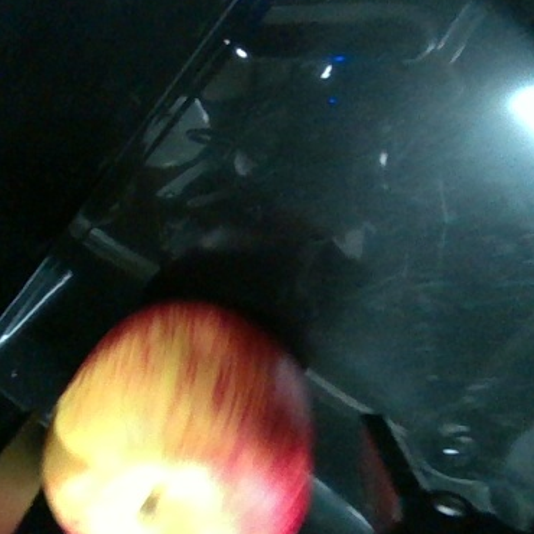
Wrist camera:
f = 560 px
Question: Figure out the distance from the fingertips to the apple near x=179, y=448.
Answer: 0.039 meters

